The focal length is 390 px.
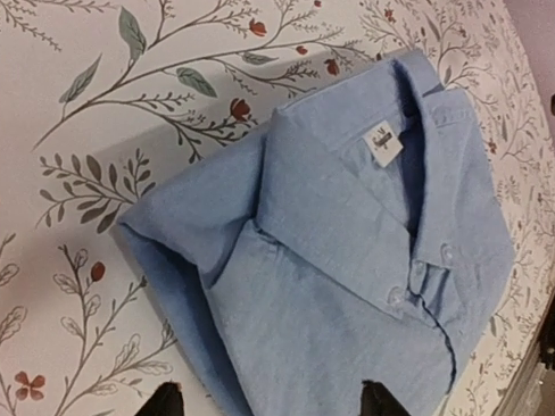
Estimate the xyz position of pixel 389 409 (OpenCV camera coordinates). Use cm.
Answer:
(2.5, 4.6, 7.7)

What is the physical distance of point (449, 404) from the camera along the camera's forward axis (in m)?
0.284

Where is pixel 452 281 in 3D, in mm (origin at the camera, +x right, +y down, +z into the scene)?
(113, 47, 231)

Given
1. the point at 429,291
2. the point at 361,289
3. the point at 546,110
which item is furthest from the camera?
the point at 546,110

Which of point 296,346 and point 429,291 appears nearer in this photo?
point 296,346

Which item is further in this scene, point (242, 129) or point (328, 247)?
point (242, 129)

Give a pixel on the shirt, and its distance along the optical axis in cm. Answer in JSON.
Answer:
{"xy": [342, 266], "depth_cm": 17.6}

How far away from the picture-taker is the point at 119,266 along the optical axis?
15.2 cm

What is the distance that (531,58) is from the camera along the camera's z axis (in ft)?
1.640

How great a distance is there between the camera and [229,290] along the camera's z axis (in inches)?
5.63

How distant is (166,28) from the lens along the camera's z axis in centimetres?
17.1

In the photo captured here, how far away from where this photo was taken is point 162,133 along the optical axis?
0.167m

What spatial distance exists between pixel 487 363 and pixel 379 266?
0.796 feet

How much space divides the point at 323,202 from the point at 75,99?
0.381ft

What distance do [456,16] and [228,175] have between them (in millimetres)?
352

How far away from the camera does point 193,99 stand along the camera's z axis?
177 mm

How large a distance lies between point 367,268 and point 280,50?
12.9 centimetres

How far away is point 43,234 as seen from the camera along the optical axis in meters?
0.135
